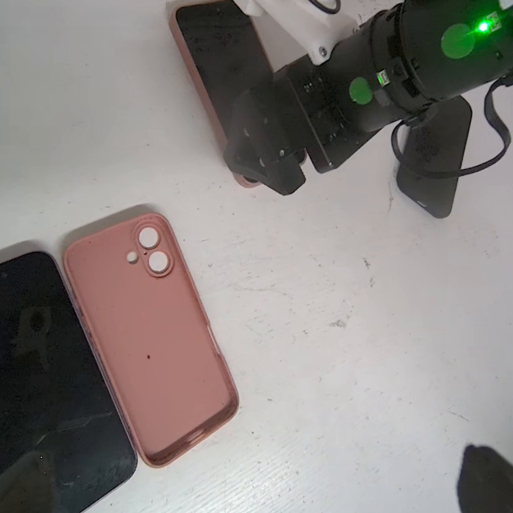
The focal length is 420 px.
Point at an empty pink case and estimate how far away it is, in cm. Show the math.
Location: (150, 339)
Edges: (107, 227), (195, 445)
Apparent size = √((195 - 107)² + (445 - 227)²) = 235 px
True size ≈ 15.4 cm
Depth = focal length · true size / apparent size = 420 · 15.4 / 235 = 27.5 cm
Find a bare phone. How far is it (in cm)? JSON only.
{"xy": [28, 364], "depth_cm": 25.2}
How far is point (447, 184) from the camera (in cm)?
45.9
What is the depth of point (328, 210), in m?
0.386
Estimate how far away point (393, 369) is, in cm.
38.7
